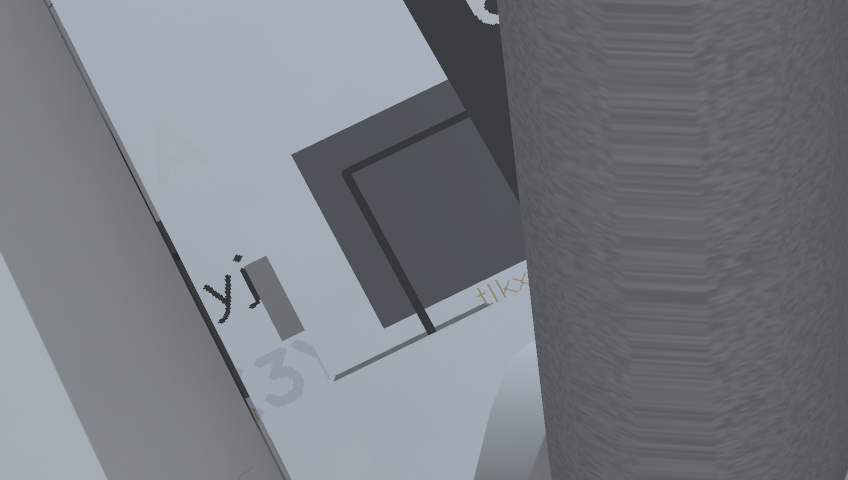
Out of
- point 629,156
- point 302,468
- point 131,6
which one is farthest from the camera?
point 131,6

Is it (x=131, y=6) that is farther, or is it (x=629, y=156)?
(x=131, y=6)

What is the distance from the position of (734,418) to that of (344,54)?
33.1 cm

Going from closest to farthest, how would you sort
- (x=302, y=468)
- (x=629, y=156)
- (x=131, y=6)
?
(x=629, y=156) → (x=302, y=468) → (x=131, y=6)

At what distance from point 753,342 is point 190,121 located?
1.122 feet

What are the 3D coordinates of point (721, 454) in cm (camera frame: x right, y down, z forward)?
(3.8, 2.7, 43.7)

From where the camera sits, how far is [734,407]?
1.414 feet

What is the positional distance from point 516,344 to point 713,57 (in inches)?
13.06

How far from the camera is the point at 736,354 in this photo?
1.388 ft

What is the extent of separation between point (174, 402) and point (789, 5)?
37.2 centimetres

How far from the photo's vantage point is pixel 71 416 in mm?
739

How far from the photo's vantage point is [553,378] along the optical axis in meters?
0.444

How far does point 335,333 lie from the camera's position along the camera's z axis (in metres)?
0.719

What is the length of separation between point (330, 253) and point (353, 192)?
15mm

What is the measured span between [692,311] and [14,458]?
344 millimetres

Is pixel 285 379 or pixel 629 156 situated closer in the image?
pixel 629 156

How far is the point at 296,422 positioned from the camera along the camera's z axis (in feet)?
2.330

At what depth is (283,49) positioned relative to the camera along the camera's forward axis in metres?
0.755

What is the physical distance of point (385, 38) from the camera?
2.469 ft

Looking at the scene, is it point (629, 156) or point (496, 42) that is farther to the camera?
point (496, 42)

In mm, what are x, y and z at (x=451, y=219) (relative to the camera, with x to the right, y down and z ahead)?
(6, -4, 728)

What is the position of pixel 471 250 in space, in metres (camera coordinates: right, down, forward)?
(0.010, 0.002, 0.724)

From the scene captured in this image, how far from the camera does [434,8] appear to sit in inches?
29.70
